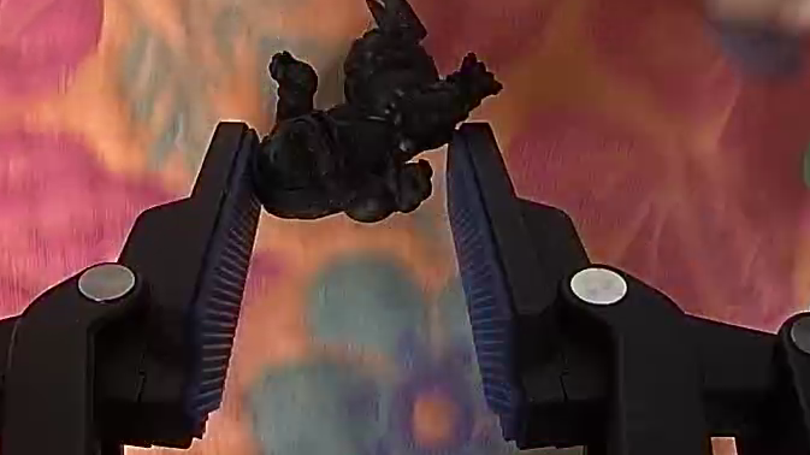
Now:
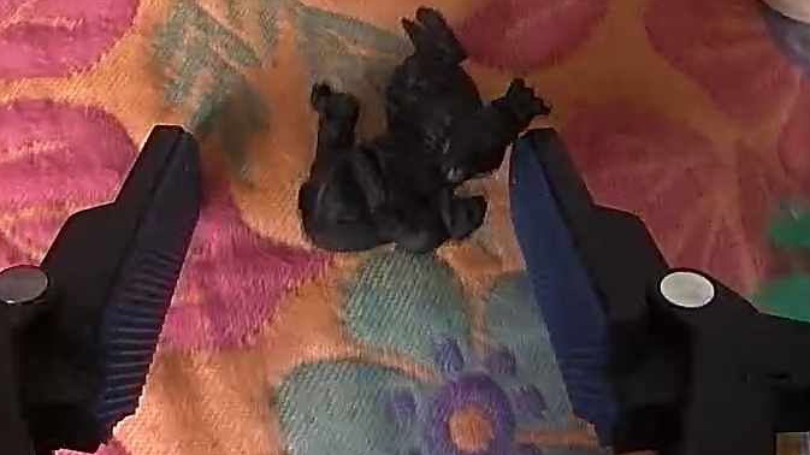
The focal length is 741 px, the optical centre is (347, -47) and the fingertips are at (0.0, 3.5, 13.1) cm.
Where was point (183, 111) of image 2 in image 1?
[147, 132]
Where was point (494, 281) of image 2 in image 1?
[448, 277]
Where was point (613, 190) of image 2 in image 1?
[549, 187]
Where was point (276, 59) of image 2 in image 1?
[234, 78]
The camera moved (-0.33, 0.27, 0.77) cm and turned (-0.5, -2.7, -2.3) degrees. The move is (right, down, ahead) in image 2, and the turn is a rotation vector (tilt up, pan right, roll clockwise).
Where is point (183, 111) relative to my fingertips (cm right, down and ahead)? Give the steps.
Same point in image 1: (147, 132)
Lens distortion: small
With the camera's turn undone = (147, 132) rotated by (0.5, 2.7, 2.3) degrees = (178, 116)
Parallax in x = 178 - 183 = -5 px, too small to triangulate
Depth: about 12.9 cm
Right of the camera: about -3.0 cm
Down from the camera: about 2.8 cm
Offset = (right, down, depth) - fingertips = (-3.0, 2.8, 12.9) - (0.0, 3.5, 13.1) = (-3.0, -0.7, -0.2) cm
Between the fingers? maybe
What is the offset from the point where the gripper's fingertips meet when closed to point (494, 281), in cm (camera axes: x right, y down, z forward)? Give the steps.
Same point in image 1: (448, 277)
Lens distortion: too large to triangulate
Depth: about 11.5 cm
Right of the camera: about 2.5 cm
Down from the camera: about 5.5 cm
Offset = (right, down, depth) - fingertips = (2.5, 5.5, 11.5) - (0.0, 3.5, 13.1) = (2.5, 2.0, -1.6) cm
Between the fingers? maybe
